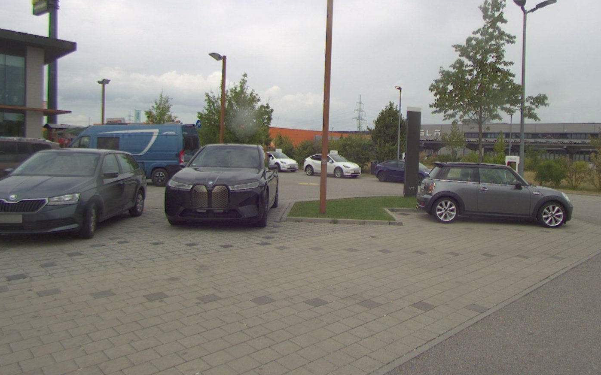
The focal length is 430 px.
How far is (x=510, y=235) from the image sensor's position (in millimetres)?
8308

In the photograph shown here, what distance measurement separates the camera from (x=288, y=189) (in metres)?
17.2

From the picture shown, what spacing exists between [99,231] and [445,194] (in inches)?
292

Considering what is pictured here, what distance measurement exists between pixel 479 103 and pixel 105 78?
25.6m

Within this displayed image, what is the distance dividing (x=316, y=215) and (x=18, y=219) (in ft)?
18.1

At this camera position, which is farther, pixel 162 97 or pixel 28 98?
pixel 28 98

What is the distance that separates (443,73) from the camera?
12.9 m

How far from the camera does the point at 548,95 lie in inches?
478

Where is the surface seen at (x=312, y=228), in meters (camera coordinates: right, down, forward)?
(0.25, 0.78, 8.55)

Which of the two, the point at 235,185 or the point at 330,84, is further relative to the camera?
the point at 330,84

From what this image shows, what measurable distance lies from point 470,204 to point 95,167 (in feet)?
26.1

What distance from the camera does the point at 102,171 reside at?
786 cm

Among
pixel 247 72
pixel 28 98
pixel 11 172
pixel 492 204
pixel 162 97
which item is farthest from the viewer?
pixel 28 98

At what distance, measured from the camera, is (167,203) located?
27.5 feet

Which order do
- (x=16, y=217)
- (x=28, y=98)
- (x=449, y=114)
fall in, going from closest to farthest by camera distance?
(x=16, y=217) < (x=449, y=114) < (x=28, y=98)

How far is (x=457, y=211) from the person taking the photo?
386 inches

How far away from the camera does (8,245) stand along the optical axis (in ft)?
21.7

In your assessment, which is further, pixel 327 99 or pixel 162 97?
pixel 162 97

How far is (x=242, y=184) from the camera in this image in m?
8.27

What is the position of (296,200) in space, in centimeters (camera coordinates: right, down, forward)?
(-11, 36, 1250)

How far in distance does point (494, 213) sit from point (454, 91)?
14.6 ft

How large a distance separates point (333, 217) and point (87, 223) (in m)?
4.75

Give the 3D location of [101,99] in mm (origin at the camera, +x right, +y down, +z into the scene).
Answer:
(-13535, -5832, 29782)
